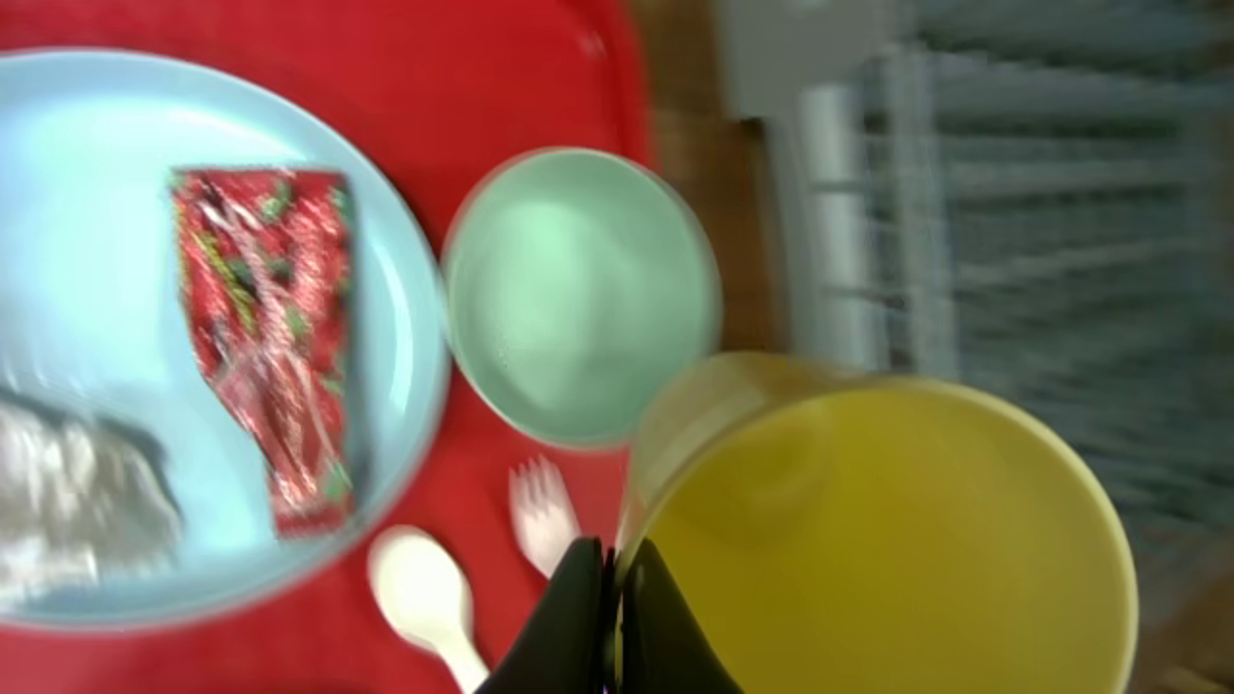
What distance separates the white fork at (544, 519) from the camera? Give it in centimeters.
28.2 centimeters.
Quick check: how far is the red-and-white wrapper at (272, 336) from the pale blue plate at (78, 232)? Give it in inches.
2.7 inches.
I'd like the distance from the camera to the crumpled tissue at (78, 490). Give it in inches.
7.6 inches.
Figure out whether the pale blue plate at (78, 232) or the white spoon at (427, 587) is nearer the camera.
The pale blue plate.
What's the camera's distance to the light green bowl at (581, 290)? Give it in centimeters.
29.6 centimeters.
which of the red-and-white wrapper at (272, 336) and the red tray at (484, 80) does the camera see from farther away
The red tray.
